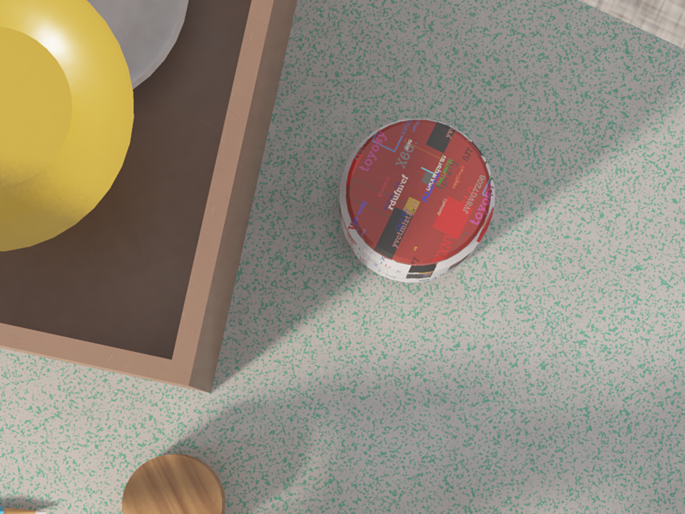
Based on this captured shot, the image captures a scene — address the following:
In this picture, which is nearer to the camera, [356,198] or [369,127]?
[356,198]

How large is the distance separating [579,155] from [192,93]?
0.22 m

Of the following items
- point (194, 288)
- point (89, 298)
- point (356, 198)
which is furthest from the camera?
point (89, 298)

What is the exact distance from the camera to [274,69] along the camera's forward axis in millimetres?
1109

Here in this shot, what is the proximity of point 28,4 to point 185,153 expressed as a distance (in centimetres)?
16.4

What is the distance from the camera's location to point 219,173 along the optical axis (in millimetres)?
995

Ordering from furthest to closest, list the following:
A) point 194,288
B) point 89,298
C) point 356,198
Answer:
point 89,298 → point 356,198 → point 194,288

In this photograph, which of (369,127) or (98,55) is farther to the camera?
(369,127)

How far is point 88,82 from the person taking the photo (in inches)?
40.84

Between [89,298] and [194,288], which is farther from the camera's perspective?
[89,298]

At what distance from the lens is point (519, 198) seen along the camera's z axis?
3.822ft

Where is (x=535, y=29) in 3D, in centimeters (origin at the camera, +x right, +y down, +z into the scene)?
(11.1, -13.1, 117.3)

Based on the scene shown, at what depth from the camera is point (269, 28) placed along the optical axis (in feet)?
3.32

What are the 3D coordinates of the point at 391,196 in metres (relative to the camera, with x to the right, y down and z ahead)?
(0.026, -0.032, 1.070)

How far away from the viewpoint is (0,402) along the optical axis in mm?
1155

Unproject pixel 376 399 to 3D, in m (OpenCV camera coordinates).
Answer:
(0.019, 0.081, 1.155)

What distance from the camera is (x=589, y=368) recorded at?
3.794 ft

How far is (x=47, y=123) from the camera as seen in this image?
104.5 centimetres

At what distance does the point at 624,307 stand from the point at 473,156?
0.15 m

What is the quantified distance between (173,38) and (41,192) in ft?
0.46

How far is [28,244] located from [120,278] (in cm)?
12.4

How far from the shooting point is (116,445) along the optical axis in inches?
45.37

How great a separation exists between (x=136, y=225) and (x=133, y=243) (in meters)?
0.01
